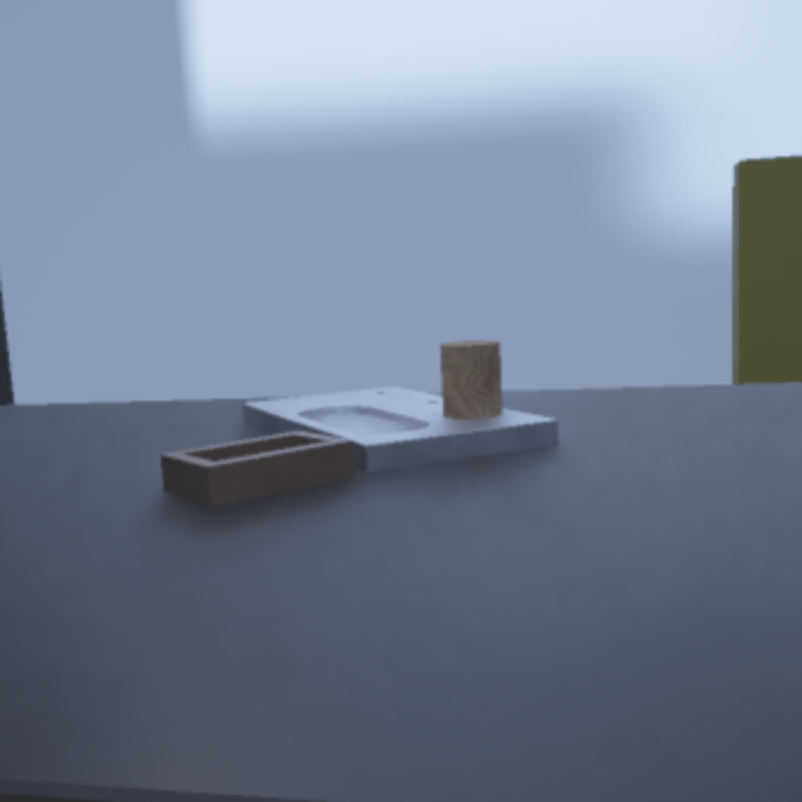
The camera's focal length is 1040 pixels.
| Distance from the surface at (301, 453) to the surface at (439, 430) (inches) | 3 |
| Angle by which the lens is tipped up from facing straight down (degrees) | 82 |
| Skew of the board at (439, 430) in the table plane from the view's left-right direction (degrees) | 64 |
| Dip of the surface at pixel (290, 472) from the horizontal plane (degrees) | 90 |
